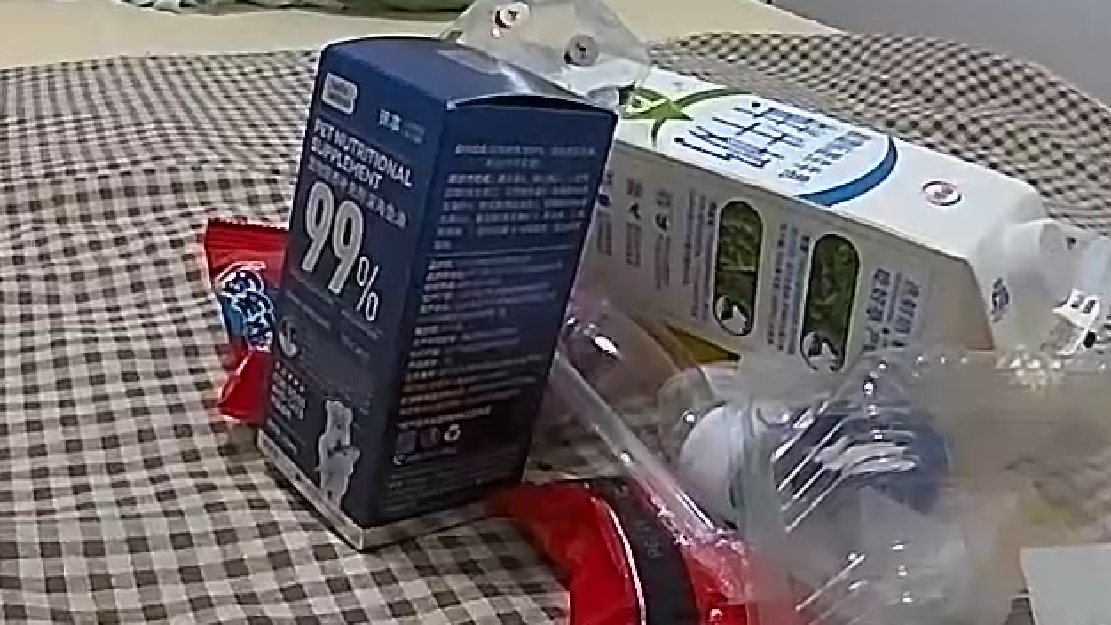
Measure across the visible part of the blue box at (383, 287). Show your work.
Real size: about 8.7 cm
Edges: (284, 263), (560, 331)
Size in the image = sqrt((560 - 284)^2 + (331 - 263)^2) = 284 px
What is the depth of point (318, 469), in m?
0.333
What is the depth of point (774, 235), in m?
0.395
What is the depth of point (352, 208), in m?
0.309
